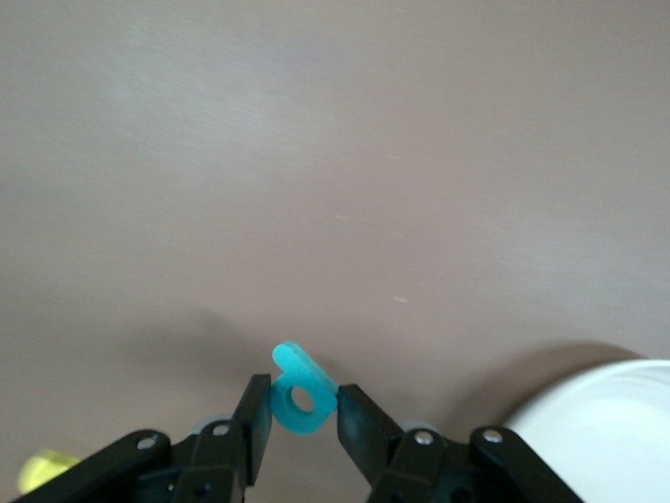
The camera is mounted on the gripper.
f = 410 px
[request] How far does pixel (439, 401) lie from the point of view of this shot?
[reply] Looks like 219 mm.
[request] What's the depth to pixel (148, 27)?
[reply] Around 196 mm.
[request] How far off is pixel (373, 28) from whoever took this picture?
[reply] It's roughly 209 mm from the lens.
[request] What distance is pixel (97, 109) from the camera at?
[reply] It's 195 mm away.
[request] Please tell me the depth of pixel (351, 213) as seen from the camera.
[reply] Roughly 211 mm from the viewpoint.
[request] Find the depth of pixel (415, 347).
[reply] Approximately 217 mm.
[request] Let me know the depth of pixel (487, 126).
[reply] Roughly 218 mm.
